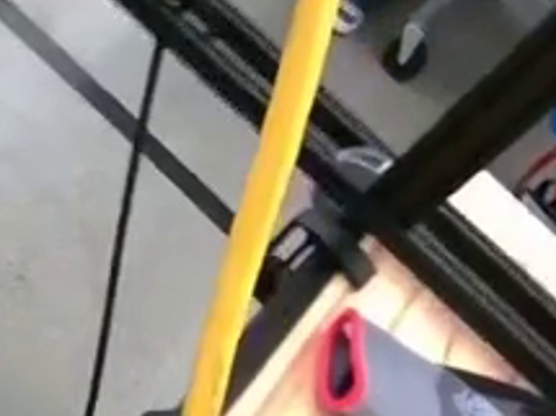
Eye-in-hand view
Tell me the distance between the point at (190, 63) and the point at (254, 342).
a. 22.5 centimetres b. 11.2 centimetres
a.
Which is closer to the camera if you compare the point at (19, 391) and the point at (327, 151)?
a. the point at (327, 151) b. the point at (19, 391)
a.
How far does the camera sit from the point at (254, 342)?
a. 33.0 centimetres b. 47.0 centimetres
b.
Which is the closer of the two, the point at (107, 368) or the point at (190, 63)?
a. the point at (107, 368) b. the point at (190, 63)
b.
